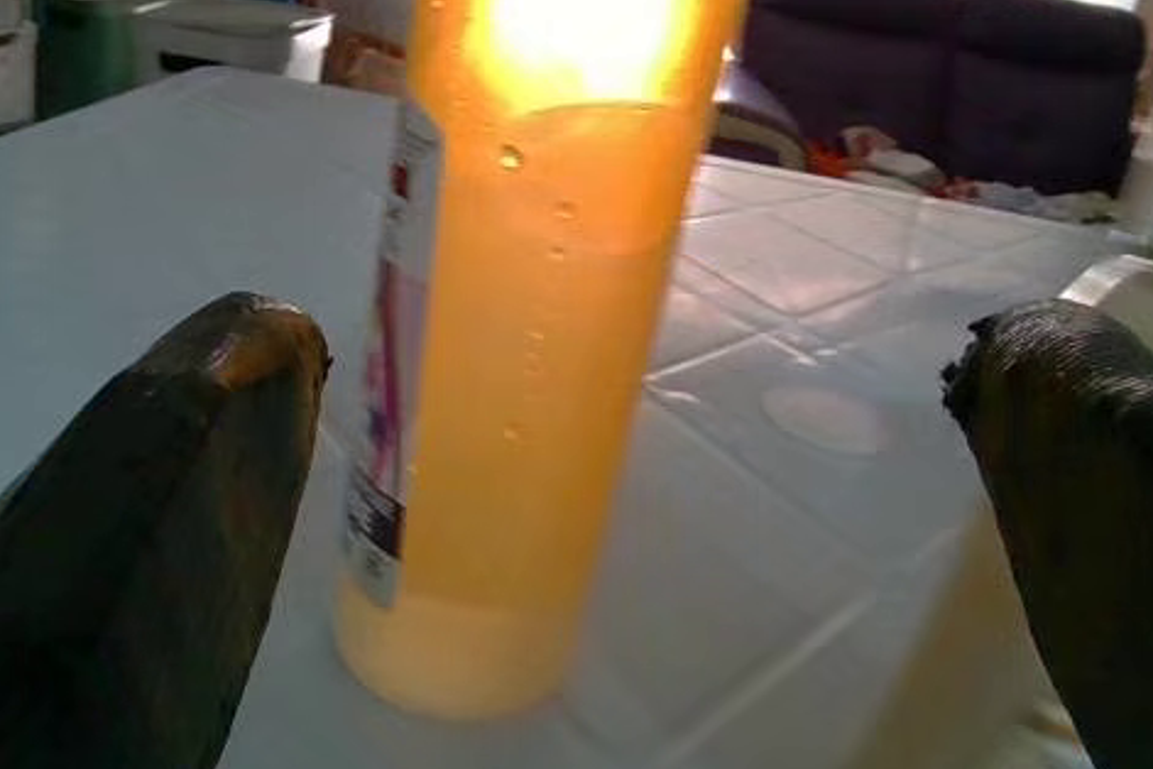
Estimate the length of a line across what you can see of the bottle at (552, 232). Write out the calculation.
Actual span ~ 5.0 cm
Edge pixels: (388, 205), (673, 252)
Apparent span = sqrt((673 - 388)**2 + (252 - 205)**2) = 289 px
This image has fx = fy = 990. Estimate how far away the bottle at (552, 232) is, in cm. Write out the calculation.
Distance = focal length * actual span / apparent span = 990 * 5.0 / 289 = 17.1 cm
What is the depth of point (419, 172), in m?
0.16
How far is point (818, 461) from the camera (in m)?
0.31
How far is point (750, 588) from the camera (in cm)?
24.5
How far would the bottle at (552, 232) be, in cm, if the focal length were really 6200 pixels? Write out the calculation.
Distance = focal length * actual span / apparent span = 6200 * 5.0 / 289 = 107.3 cm
